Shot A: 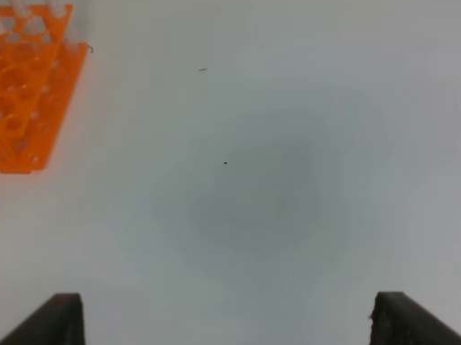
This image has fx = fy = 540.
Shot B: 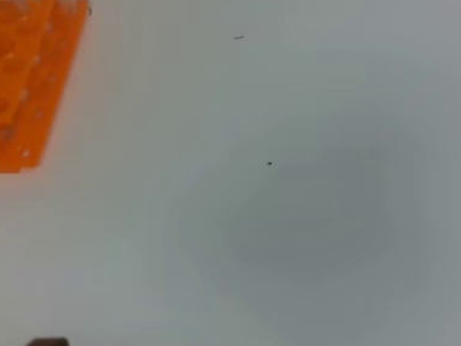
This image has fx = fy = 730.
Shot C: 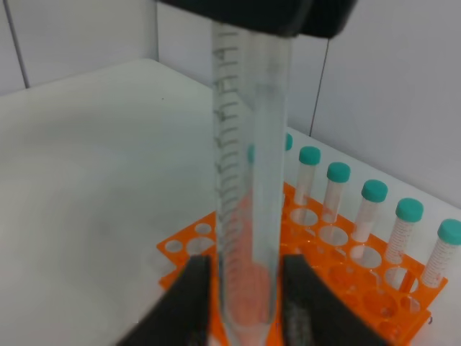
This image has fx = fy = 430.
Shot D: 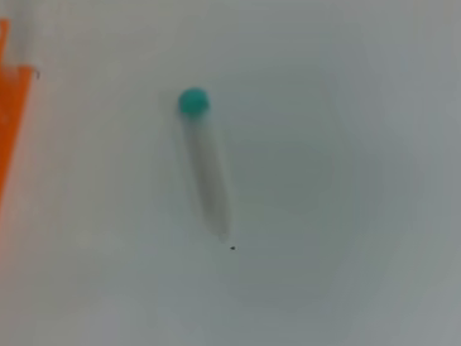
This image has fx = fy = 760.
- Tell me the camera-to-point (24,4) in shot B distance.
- 505 millimetres
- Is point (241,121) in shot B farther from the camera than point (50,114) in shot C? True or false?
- false
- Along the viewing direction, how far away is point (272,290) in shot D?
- 460 millimetres
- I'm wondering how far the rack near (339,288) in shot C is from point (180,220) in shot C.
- 208 millimetres
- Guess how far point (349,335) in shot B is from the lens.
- 386 millimetres
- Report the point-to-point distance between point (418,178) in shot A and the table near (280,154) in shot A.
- 111 millimetres
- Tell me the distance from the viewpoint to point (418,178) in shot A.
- 441 millimetres
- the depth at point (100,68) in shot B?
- 540 millimetres
